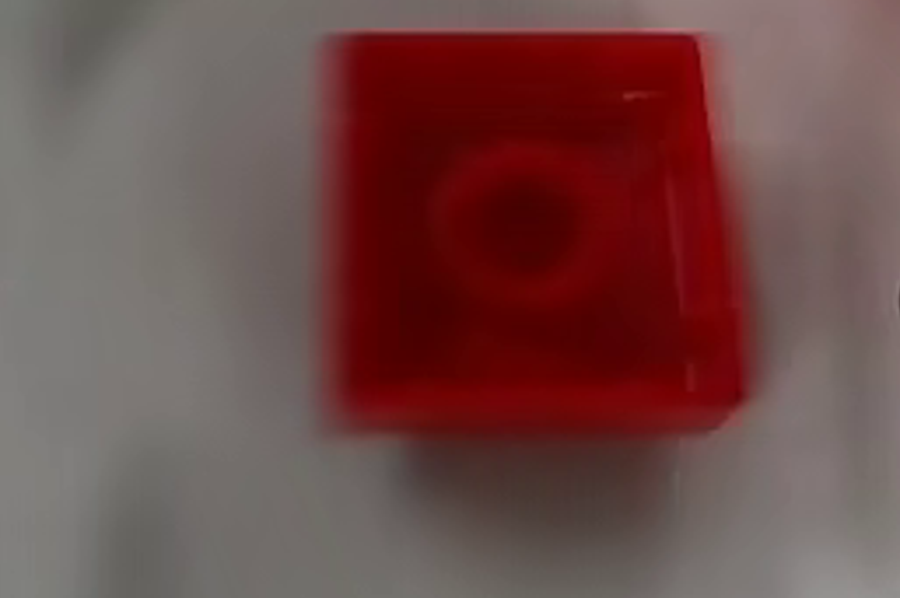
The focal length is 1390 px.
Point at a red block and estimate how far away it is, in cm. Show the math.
Position in the image: (534, 267)
Edges: (330, 232), (730, 232)
Apparent size = 730 - 330 = 400 px
Real size ≈ 3.3 cm
Depth = focal length * real size / apparent size = 1390 * 3.3 / 400 = 11.5 cm
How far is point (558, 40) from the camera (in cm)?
12.1
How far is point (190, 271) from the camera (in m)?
0.121
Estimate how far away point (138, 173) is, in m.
0.125
